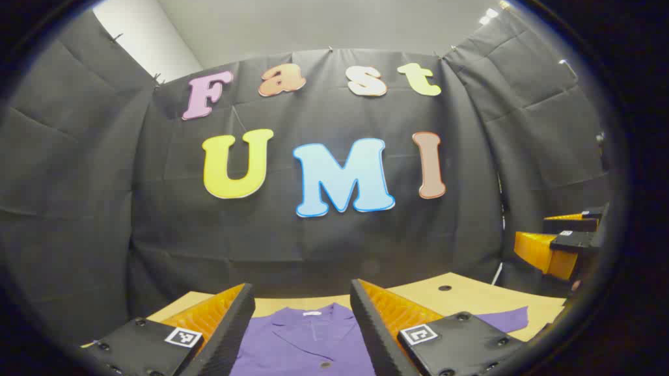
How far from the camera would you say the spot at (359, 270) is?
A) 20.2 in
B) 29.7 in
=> B) 29.7 in
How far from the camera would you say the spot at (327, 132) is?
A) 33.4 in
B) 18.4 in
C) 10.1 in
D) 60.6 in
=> A) 33.4 in
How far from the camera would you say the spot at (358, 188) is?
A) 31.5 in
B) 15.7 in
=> A) 31.5 in
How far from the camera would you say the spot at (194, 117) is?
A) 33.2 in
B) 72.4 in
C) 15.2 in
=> A) 33.2 in
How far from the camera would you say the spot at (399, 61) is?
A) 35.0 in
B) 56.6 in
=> A) 35.0 in
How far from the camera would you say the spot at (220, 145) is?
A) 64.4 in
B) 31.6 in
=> B) 31.6 in
